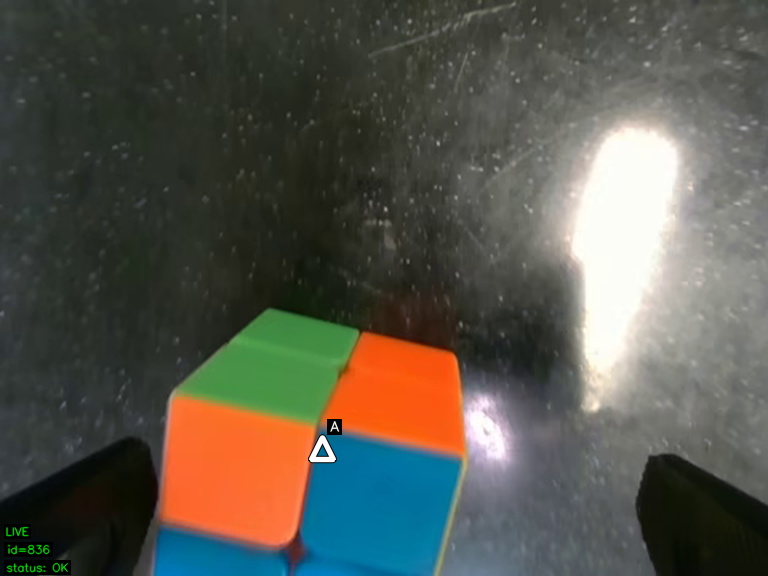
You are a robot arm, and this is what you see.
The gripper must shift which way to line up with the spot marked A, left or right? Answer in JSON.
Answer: {"result": "left"}
